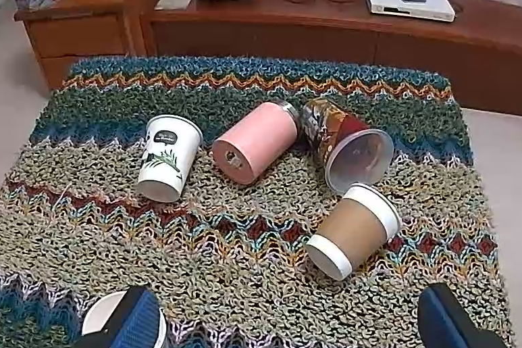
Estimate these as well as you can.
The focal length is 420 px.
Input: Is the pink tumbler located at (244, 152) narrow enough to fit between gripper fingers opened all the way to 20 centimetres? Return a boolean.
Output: true
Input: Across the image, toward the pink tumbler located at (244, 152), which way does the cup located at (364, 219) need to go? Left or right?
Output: left
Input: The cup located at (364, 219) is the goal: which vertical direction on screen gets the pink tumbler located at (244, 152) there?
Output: down
